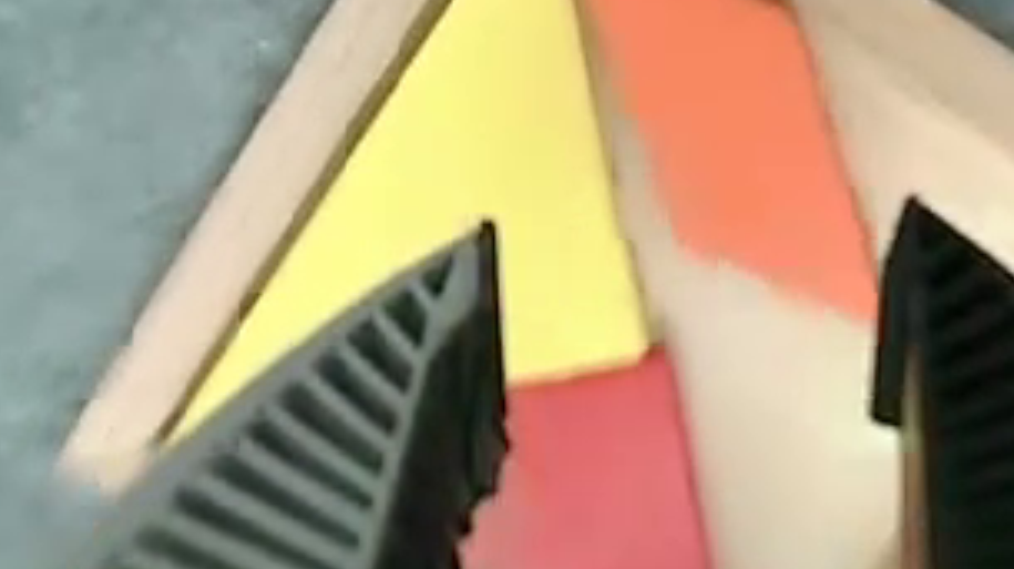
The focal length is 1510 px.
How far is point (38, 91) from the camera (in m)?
0.199
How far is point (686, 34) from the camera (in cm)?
18.8
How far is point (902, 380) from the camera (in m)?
0.117
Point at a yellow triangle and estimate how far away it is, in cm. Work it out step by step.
Position in the image: (483, 131)
Edge pixels: (357, 149), (646, 338)
Size in the image = √((646 - 357)² + (338 - 149)²) = 345 px
True size ≈ 4.5 cm
Distance from the camera = focal length × true size / size in the image = 1510 × 4.5 / 345 = 19.7 cm
